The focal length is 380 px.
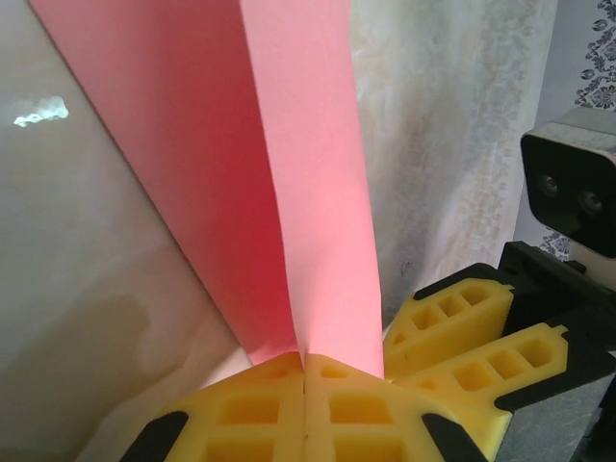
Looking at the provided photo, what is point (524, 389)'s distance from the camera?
107 millimetres

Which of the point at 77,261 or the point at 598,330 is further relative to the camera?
the point at 598,330

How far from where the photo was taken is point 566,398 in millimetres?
103

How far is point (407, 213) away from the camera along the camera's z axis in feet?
0.59

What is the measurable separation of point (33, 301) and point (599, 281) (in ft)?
0.57

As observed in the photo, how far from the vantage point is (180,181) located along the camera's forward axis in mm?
70

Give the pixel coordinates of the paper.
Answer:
[289,192]

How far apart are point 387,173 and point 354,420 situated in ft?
0.34

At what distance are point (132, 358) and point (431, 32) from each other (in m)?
0.16

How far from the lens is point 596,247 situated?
0.415ft

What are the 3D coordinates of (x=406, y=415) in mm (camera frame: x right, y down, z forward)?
(17, 30, 63)

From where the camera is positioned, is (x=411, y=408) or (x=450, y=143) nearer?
(x=411, y=408)

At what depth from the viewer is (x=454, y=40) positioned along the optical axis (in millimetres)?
184

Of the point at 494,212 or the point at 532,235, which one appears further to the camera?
the point at 532,235

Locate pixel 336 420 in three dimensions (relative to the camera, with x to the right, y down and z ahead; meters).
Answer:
(0.006, 0.035, 0.071)

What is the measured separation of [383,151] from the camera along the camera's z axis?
0.15 meters

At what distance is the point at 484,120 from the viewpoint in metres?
0.27

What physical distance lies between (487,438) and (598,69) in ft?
1.99
